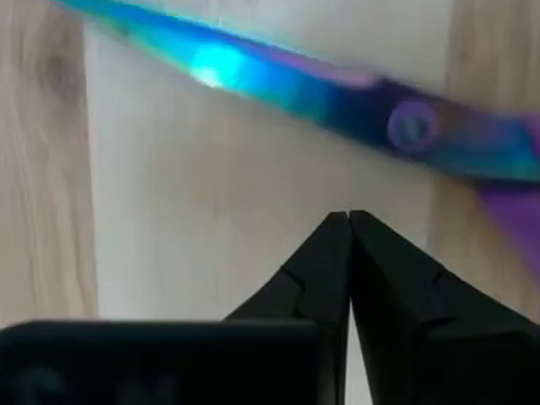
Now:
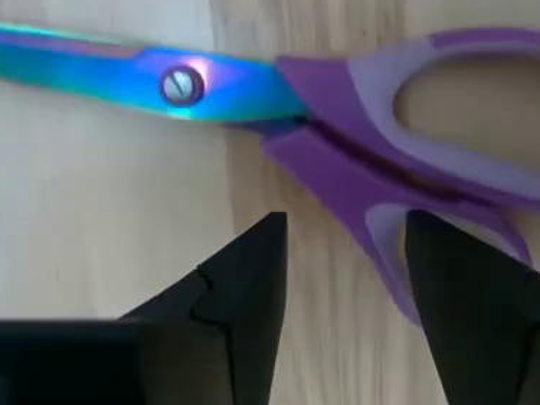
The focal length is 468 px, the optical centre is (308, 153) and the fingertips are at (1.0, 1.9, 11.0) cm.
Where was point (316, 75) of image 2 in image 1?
out of view
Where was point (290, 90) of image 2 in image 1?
[537, 156]
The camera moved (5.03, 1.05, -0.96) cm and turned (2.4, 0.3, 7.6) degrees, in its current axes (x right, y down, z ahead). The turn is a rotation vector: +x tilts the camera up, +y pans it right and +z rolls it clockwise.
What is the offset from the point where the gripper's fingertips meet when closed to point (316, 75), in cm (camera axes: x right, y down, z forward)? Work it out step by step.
Same point in image 1: out of view, so can't triangulate
Depth by eye ≈ 10.0 cm
Right of the camera = (x − centre x) × depth ÷ focal length = (316 − 308) × 10.0 ÷ 468 = 0.2 cm
Down from the camera = (y − centre y) × depth ÷ focal length = (75 − 153) × 10.0 ÷ 468 = -1.7 cm
Offset = (right, down, depth) − fingertips = (0.2, -1.7, 10.0) − (1.0, 1.9, 11.0) = (-0.8, -3.6, -1.0) cm
Is that point where the fingertips would close? no
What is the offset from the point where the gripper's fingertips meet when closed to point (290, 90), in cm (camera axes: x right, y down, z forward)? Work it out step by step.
Same point in image 1: (537, 156)
Lens distortion: small
With the camera's turn undone = (537, 156) rotated by (-2.4, -0.3, -7.6) degrees = (534, 145)
Shift in x = 534 − 290 = 244 px
Pixels from centre = 534 − 308 = 226 px
Depth = (focal length × move right − pixels from centre × move ahead) ÷ shift = (468 × 5.03 − 226 × (-0.96)) ÷ 244 = (2354.04 − (-216.96)) ÷ 244 = 2571 ÷ 244 = 10.5 cm
Right of the camera = (x − centre x) × depth ÷ focal length = (290 − 308) × 10.5 ÷ 468 = -0.4 cm
Down from the camera = (y − centre y) × depth ÷ focal length = (90 − 153) × 10.5 ÷ 468 = -1.4 cm
Offset = (right, down, depth) − fingertips = (-0.4, -1.4, 10.5) − (1.0, 1.9, 11.0) = (-1.4, -3.3, -0.5) cm
Is that point where the fingertips would close? no
